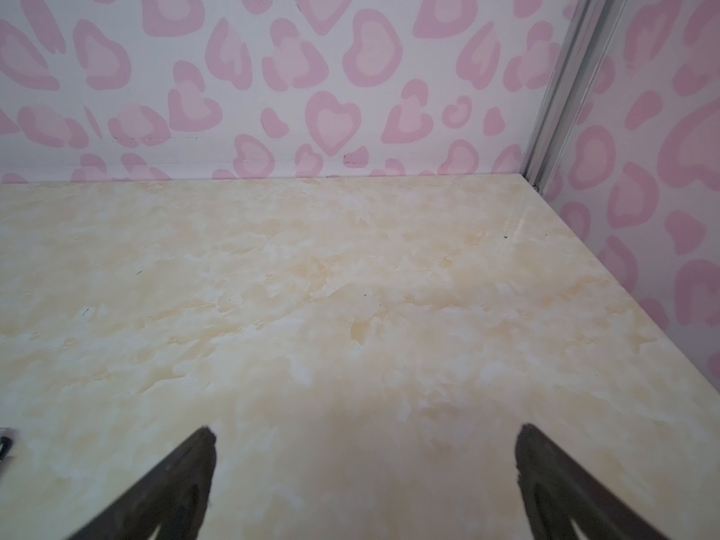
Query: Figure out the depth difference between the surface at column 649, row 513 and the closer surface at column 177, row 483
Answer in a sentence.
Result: How much farther the surface at column 649, row 513 is than the surface at column 177, row 483 from the camera: 3 inches.
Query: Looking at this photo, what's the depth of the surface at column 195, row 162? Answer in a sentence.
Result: The surface at column 195, row 162 is at a depth of 17 inches.
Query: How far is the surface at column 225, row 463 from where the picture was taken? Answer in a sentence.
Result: Measured from the camera, the surface at column 225, row 463 is 7 inches away.
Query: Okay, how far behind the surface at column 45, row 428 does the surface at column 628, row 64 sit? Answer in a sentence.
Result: The difference in camera distance, the surface at column 628, row 64 minus the surface at column 45, row 428, is 5 inches.
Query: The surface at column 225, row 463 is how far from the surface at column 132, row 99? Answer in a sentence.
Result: distance from the surface at column 132, row 99 to the surface at column 225, row 463 is roughly 16 inches
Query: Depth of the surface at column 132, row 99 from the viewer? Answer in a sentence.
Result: The surface at column 132, row 99 sits 15 inches from the camera.
